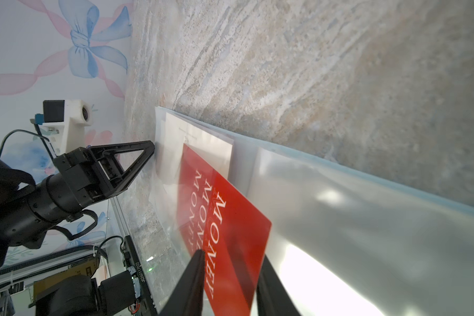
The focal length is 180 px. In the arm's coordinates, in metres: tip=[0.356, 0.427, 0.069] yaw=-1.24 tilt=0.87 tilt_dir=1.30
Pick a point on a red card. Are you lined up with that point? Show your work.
Red card: pixel (207, 215)
Spot straight below the gripper: (233, 259)
Offset right in the picture ≈ -0.032 m
Offset up in the picture ≈ 0.013 m
Picture right, in the arm's axes = (cos(yaw), sin(yaw)) = (cos(-1.24), sin(-1.24)) = (0.325, -0.946)
Picture up, in the arm's axes = (-sin(yaw), cos(yaw)) = (0.946, 0.325)
Move = offset right · picture right + offset up · picture up = -0.032 · (0.325, -0.946) + 0.013 · (0.946, 0.325) = (0.002, 0.034) m
Target = tip + move = (0.356, 0.427) + (0.002, 0.034) = (0.358, 0.461) m
Length of the move = √(0.002² + 0.034²) = 0.034 m
Lined up (within 0.02 m)? 0.034 ≥ 0.02, so no
